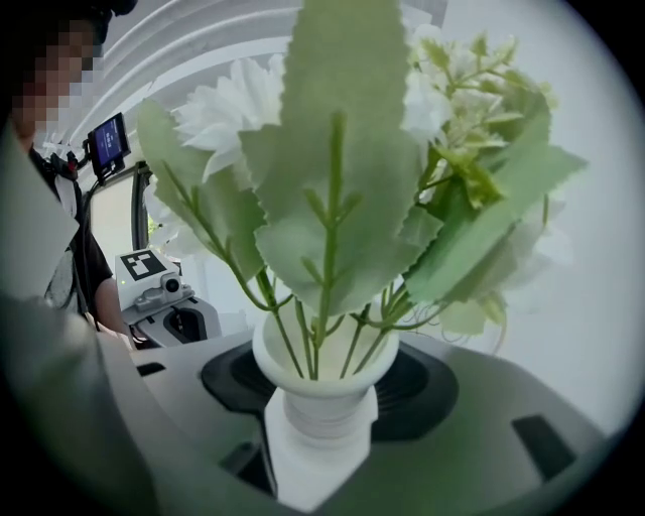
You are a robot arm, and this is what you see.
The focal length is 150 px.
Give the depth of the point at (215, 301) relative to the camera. 0.657 meters
